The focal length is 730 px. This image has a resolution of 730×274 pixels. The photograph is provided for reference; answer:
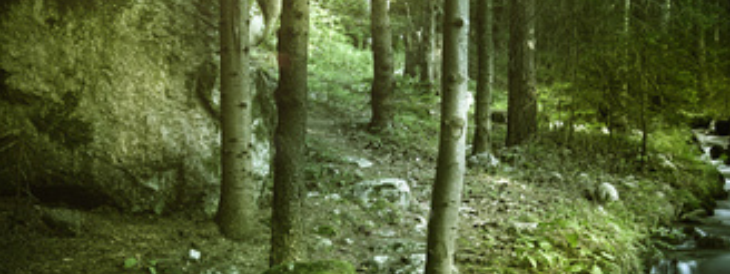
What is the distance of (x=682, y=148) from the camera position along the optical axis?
16537 millimetres

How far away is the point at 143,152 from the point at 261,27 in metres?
9.74

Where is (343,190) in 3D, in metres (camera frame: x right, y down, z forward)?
(-0.24, 0.68, 9.21)

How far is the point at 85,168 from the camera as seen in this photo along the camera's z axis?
7.13 metres

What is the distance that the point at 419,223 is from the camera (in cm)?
841

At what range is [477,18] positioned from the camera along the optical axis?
1247 centimetres

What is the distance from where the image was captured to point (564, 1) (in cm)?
1596

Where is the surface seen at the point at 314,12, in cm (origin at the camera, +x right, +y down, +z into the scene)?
(-166, -426, 2567)

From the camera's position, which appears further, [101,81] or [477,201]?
[477,201]

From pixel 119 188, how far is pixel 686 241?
785 cm

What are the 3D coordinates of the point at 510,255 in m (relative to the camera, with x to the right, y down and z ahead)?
(1.41, 1.13, 6.89)

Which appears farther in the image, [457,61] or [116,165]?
[116,165]

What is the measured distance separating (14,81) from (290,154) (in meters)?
2.84

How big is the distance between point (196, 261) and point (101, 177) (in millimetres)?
1489

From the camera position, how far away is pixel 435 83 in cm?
2168

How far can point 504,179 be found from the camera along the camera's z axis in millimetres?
10949

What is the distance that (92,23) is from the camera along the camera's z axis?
7.36 metres

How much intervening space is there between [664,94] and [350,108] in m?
7.15

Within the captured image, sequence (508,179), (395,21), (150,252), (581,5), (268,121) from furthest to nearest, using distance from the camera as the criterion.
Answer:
(395,21)
(581,5)
(508,179)
(268,121)
(150,252)

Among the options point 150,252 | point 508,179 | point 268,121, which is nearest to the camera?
point 150,252

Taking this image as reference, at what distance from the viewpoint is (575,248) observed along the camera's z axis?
7.33 m

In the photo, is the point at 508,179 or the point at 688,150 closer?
the point at 508,179

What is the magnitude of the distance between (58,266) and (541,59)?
13.6 metres
